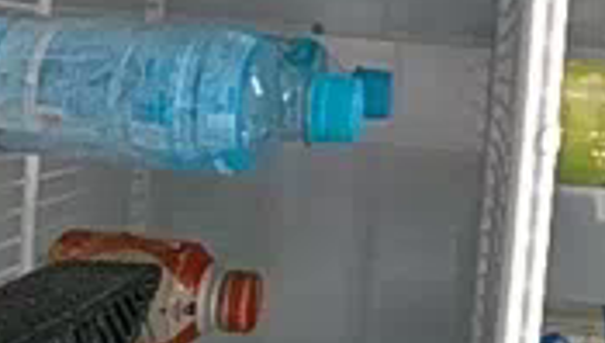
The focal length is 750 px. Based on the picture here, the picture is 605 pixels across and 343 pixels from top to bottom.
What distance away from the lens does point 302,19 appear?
2.004 feet

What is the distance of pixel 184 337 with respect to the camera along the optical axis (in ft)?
1.613

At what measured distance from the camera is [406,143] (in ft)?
1.968

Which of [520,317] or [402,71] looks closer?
[520,317]

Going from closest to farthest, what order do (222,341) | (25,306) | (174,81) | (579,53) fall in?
1. (25,306)
2. (174,81)
3. (579,53)
4. (222,341)

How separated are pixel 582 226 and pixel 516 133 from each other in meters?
0.366

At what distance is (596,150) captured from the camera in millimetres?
300

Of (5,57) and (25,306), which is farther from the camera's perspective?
(5,57)

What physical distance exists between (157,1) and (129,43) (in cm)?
29.6

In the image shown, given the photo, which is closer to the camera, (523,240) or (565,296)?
(523,240)

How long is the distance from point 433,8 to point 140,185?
0.913 feet

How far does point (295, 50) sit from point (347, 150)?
0.187m

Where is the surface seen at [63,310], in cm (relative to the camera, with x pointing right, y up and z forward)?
(-4.5, -2.6, 15.8)

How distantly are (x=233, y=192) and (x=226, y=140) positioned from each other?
322 mm

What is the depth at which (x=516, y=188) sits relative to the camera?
0.843 feet

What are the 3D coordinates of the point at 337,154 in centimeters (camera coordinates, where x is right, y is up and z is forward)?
(3.0, 1.5, 62.2)

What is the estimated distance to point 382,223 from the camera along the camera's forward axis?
0.621 m

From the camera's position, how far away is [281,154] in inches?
24.85

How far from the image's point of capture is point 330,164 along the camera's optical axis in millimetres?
624

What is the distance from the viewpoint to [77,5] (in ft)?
1.717

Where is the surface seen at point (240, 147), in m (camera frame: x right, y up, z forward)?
(-0.025, 0.011, 0.325)

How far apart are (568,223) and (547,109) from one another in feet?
1.206

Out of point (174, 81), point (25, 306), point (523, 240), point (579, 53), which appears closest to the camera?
point (25, 306)
